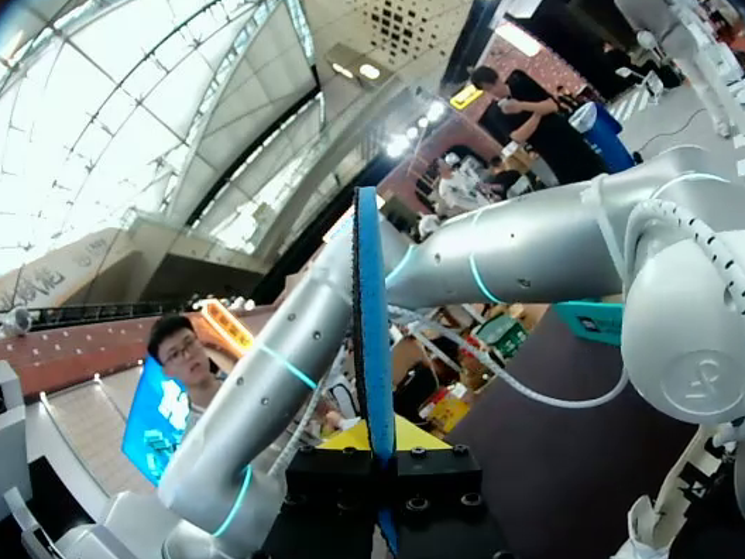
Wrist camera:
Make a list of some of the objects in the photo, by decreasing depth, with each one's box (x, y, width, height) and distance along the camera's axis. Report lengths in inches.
- yellow object: [450, 83, 34, 27]; 181.3 in
- yellow object: [199, 299, 55, 57]; 177.5 in
- green box: [474, 315, 54, 44]; 79.9 in
- blue trash bin: [570, 103, 65, 69]; 77.0 in
- yellow object: [429, 395, 39, 38]; 72.7 in
- blue display screen: [121, 359, 68, 127]; 41.5 in
- teal plastic box: [553, 301, 71, 45]; 20.1 in

